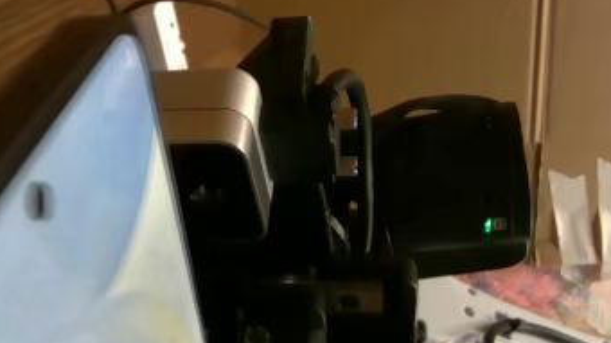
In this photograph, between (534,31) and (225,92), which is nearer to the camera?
(225,92)

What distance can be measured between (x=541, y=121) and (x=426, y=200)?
31.94 inches

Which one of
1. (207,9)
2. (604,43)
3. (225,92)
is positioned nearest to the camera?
(225,92)

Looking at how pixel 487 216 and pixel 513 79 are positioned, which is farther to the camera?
pixel 513 79

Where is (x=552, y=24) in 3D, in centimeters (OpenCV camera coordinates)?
(35.0, -20.9, 91.7)

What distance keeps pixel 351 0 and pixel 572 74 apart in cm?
34.4

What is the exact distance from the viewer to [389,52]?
3.123 feet

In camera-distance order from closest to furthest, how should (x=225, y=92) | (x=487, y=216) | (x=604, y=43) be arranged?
(x=225, y=92) < (x=487, y=216) < (x=604, y=43)

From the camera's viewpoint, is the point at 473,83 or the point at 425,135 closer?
the point at 425,135

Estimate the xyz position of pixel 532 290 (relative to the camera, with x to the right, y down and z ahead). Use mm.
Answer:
(391, 209, 1064)

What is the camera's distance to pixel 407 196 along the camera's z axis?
226 millimetres

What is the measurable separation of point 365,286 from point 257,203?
2.25 inches

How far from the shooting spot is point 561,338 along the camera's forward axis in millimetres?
343

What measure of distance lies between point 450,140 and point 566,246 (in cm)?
90.8

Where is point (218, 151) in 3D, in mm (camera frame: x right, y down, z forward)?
(-19, -4, 126)

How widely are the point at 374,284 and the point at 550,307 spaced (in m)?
1.010

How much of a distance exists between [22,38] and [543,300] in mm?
980

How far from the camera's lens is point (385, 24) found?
3.074 feet

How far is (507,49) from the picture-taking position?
935 mm

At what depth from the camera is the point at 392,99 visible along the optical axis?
0.980 metres

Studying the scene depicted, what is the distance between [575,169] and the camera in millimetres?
991

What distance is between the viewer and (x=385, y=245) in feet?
0.752

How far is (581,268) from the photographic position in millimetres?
1049
